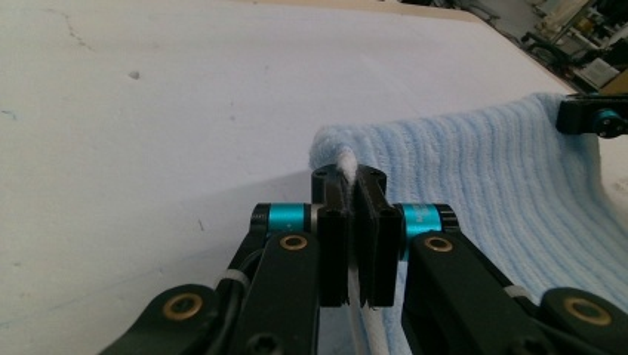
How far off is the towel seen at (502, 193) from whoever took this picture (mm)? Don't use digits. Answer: two hundred seven millimetres
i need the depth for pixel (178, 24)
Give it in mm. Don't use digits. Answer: two hundred twenty-four millimetres
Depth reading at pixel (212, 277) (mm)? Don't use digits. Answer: one hundred twenty-six millimetres
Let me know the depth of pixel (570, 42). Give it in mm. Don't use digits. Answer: two thousand nine hundred ninety-seven millimetres
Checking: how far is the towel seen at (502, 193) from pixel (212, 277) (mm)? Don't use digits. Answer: one hundred eighty-four millimetres
